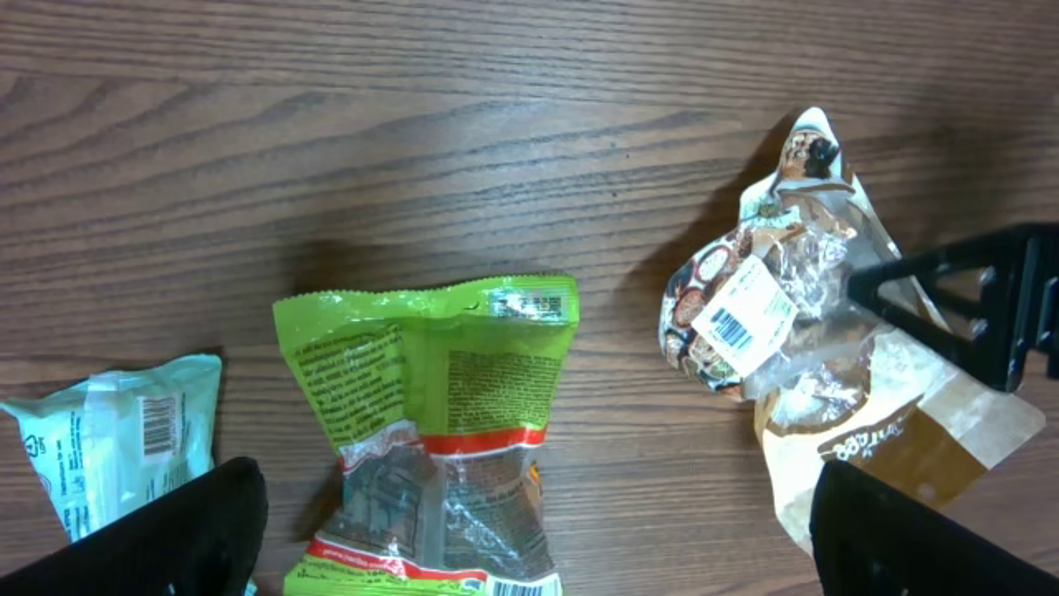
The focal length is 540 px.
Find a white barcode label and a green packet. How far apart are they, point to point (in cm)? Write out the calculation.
White barcode label: at (745, 322), depth ~ 24.9 cm
Green packet: at (427, 365), depth ~ 24.6 cm
Gap across the image ~ 14.8 cm
Depth gap = 24.9 - 24.6 = 0.3 cm
Total distance = sqrt(gap across the image**2 + depth gap**2) = sqrt(14.8**2 + 0.3**2) = 14.8 cm
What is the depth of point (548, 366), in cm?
26.4
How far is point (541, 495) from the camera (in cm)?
28.9
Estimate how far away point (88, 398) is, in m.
0.229
